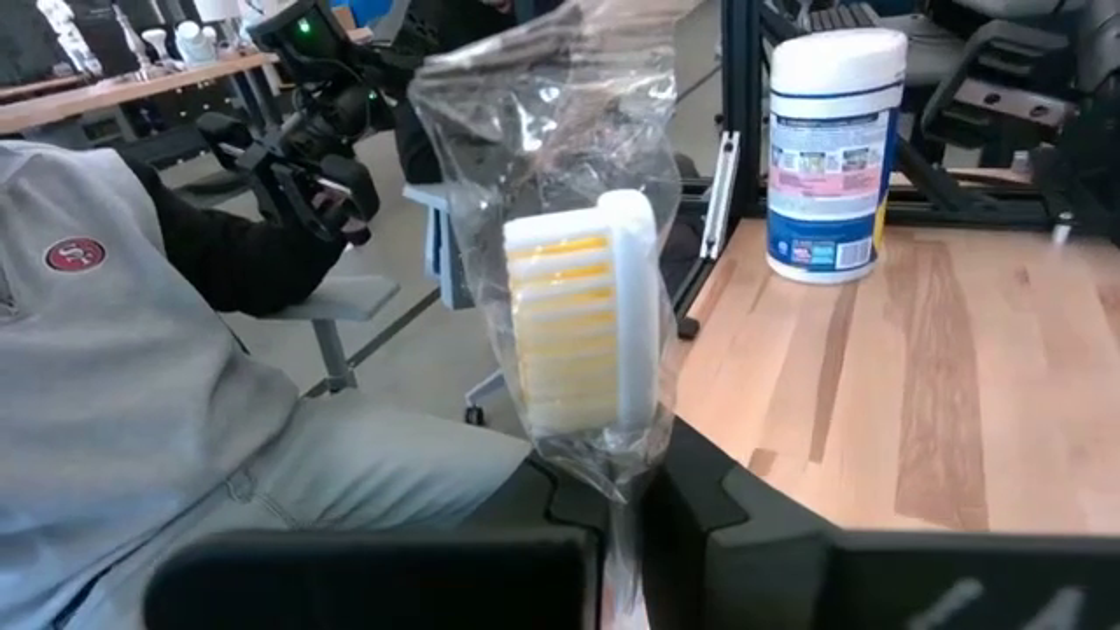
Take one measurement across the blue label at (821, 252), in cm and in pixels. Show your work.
Real size ≈ 5.0 cm
Opposite edges: (821, 272), (822, 221)
Size in pixels = √((822 - 821)² + (272 - 221)²) = 51 px
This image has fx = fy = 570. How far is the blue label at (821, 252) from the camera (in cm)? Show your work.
Depth = focal length · real size / size in pixels = 570 · 5.0 / 51 = 55.9 cm
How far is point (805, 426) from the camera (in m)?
0.405
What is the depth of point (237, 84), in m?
3.054
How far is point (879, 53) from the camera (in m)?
0.450
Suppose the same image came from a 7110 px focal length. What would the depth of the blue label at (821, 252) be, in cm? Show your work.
Depth = focal length · real size / size in pixels = 7110 · 5.0 / 51 = 697.1 cm
